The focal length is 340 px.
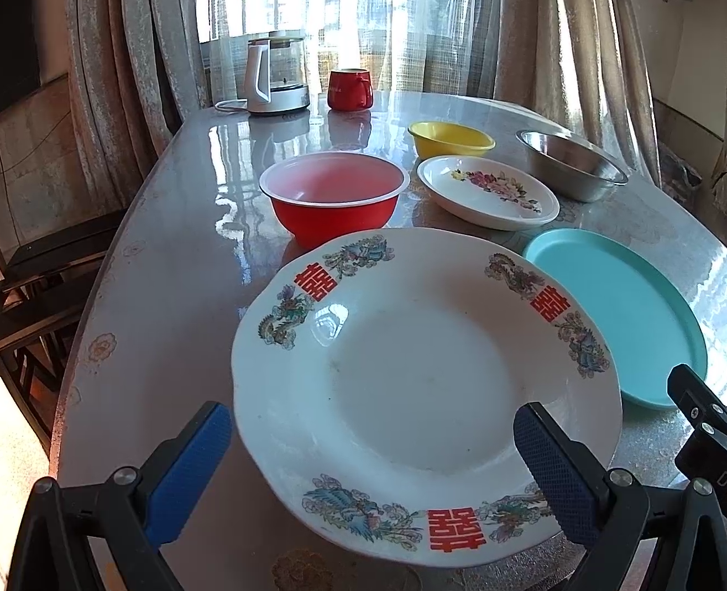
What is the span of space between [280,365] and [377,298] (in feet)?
0.257

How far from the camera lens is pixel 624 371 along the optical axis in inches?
7.23

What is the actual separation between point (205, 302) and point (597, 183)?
441 millimetres

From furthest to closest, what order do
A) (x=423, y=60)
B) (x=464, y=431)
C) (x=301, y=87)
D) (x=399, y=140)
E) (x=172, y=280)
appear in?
(x=423, y=60), (x=301, y=87), (x=399, y=140), (x=172, y=280), (x=464, y=431)

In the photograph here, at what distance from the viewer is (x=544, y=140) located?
1.368 feet

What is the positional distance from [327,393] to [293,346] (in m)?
0.029

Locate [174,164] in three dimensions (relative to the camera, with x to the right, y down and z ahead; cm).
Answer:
(-28.1, -19.6, 42.2)

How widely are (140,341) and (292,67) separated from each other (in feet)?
2.014

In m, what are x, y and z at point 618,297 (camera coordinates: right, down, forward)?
(0.227, 0.000, 0.240)

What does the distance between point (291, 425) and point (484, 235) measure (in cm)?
24.1

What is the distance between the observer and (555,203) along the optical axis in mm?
302

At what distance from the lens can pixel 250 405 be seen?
131mm

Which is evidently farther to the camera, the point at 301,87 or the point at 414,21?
the point at 414,21

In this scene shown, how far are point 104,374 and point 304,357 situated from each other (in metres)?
0.145

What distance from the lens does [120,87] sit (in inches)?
27.62

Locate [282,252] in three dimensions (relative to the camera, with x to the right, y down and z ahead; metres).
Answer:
(-0.065, -0.034, 0.266)

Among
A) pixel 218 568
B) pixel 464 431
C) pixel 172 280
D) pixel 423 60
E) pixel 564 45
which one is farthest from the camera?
pixel 423 60

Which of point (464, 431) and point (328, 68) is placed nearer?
point (464, 431)

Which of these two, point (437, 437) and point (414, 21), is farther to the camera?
point (414, 21)

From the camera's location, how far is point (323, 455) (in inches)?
5.18

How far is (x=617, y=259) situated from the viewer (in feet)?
0.915

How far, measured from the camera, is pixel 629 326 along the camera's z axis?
215 millimetres

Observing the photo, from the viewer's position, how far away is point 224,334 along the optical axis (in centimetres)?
20.5
